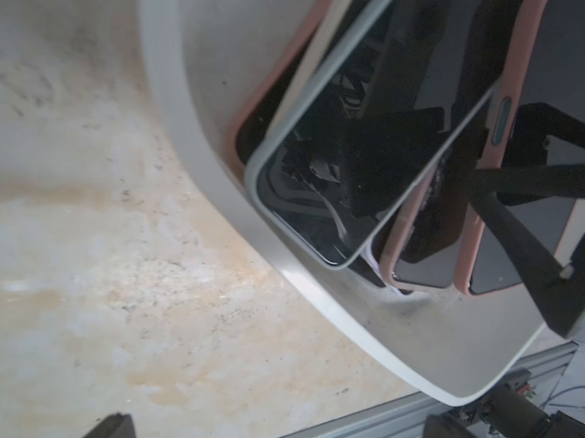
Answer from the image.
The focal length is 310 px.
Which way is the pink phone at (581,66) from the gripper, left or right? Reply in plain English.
To bring the tool in line with the pink phone at (581,66), nudge it right.
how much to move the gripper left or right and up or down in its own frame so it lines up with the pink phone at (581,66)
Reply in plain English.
The alignment correction needed for the pink phone at (581,66) in the tool frame is 14.3 centimetres right and 9.3 centimetres up.
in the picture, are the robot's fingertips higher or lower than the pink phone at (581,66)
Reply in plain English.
In the picture, the robot's fingertips appear lower than the pink phone at (581,66).
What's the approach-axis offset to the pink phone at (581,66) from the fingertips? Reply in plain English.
The along-axis distance from the fingertips to the pink phone at (581,66) works out to 9.8 centimetres.
